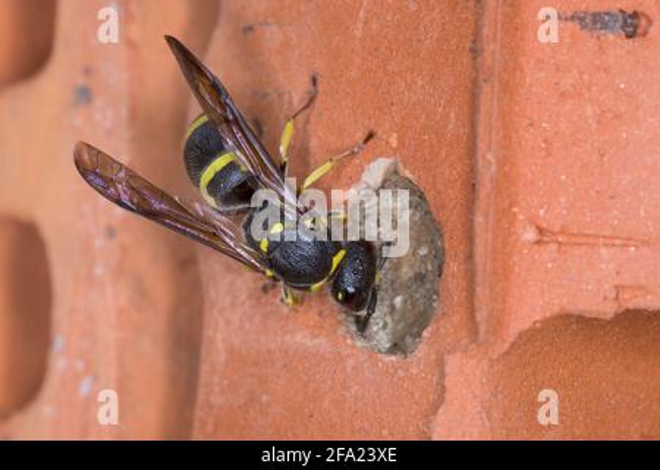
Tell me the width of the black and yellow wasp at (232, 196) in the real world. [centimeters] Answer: approx. 0.8 cm
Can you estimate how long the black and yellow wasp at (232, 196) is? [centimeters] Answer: approx. 1.4 cm
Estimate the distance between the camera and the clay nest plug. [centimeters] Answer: approx. 5.8 cm
